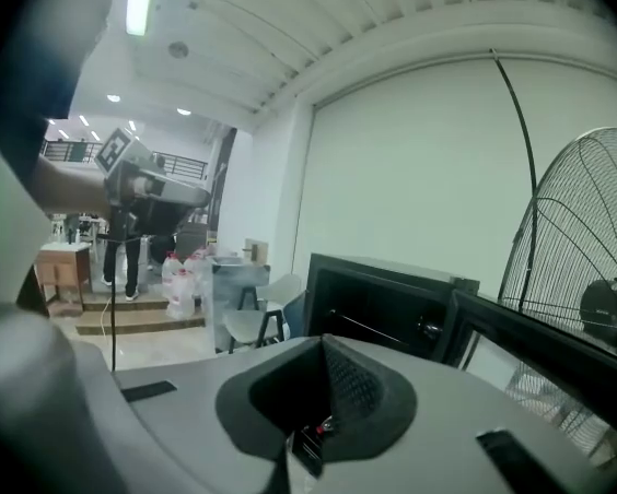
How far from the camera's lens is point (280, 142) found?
1.595 m

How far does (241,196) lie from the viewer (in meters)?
2.306

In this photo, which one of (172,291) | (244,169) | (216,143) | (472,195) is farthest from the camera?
(216,143)

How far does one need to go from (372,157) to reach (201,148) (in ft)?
24.027

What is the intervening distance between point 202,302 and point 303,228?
136.4cm

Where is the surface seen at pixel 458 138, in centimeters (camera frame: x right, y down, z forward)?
(82.3, -62.6, 61.2)

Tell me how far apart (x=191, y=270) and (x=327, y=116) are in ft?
7.119

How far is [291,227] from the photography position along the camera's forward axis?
5.293 feet

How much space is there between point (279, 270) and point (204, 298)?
2.843 feet

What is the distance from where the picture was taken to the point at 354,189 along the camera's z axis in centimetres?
114.0

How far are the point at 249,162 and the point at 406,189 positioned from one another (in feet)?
7.027

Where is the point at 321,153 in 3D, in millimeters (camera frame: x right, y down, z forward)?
(107, -876, 1427)

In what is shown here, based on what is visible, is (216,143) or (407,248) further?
(216,143)

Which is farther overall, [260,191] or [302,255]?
[260,191]

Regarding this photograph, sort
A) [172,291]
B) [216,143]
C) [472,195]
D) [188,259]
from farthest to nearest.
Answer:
[216,143] > [188,259] > [172,291] > [472,195]

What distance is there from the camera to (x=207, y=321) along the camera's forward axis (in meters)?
1.438

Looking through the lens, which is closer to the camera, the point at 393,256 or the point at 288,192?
the point at 393,256

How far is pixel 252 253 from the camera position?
5.397 ft

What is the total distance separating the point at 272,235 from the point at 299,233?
0.824 ft

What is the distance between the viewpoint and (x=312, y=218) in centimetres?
146.3

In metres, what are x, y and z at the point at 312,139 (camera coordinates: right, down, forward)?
(0.024, -1.110, 1.535)

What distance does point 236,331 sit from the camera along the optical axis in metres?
0.962

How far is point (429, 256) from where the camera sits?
2.479 ft
